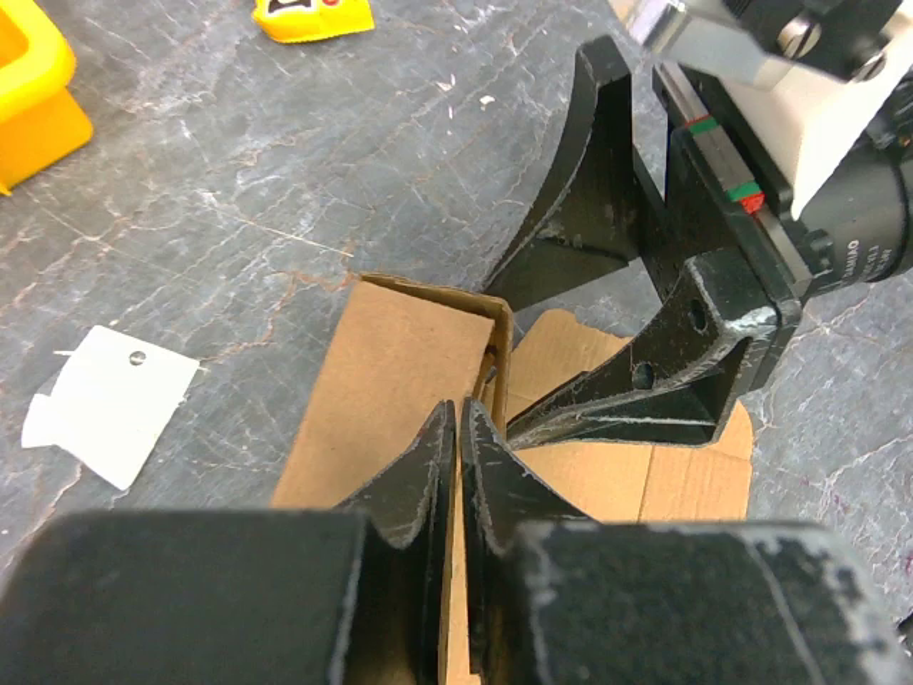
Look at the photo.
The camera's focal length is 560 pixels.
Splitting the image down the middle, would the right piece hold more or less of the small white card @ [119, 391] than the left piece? Less
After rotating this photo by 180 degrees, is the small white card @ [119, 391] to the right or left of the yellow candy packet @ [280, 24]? Right
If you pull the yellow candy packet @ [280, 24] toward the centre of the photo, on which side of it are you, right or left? Right
